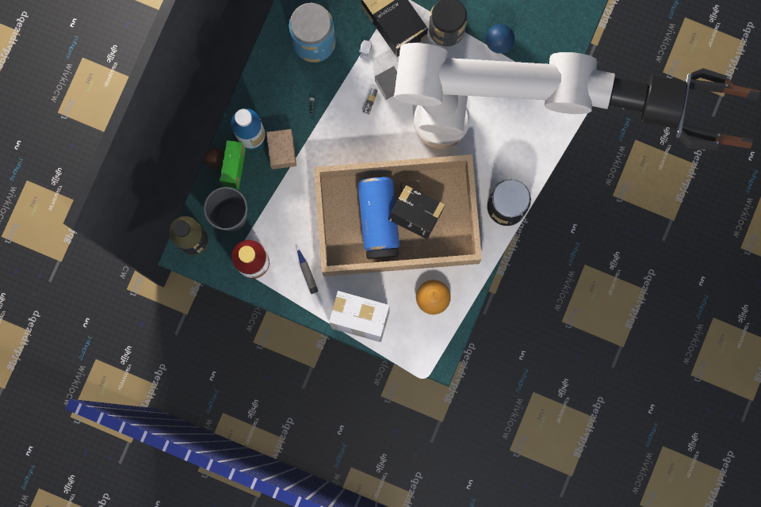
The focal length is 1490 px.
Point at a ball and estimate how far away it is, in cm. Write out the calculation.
Pixel: (500, 38)
Opposite edges: (496, 24), (503, 52)
Apparent size = sqrt((503 - 496)^2 + (52 - 24)^2) = 29 px
True size: about 5.4 cm
Distance = focal length * true size / apparent size = 1490 * 5.4 / 29 = 277.4 cm
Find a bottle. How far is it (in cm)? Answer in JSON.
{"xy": [248, 128], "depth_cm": 274.3}
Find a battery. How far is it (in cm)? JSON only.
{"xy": [370, 101], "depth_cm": 288.0}
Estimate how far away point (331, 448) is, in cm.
361.3
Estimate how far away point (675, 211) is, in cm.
368.0
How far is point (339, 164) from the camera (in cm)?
288.0
